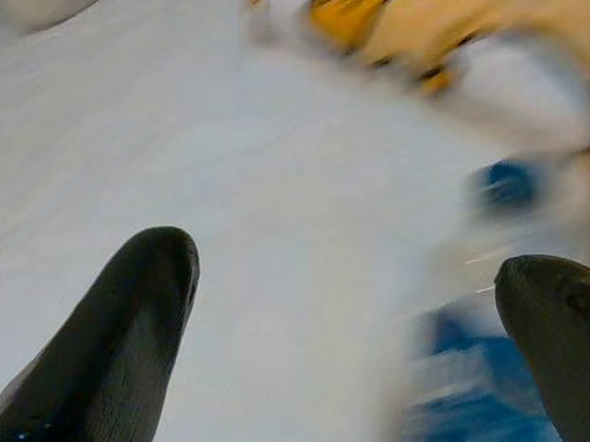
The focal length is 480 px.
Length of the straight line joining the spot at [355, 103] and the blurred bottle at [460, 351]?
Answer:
7.9 in
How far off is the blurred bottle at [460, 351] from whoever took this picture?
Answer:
7.1 in
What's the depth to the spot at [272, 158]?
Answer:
12.9 in
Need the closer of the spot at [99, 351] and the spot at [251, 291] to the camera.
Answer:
the spot at [99, 351]
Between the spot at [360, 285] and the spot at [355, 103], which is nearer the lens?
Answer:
the spot at [360, 285]
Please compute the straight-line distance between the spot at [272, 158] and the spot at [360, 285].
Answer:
5.2 in
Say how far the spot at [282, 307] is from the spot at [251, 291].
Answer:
0.9 in
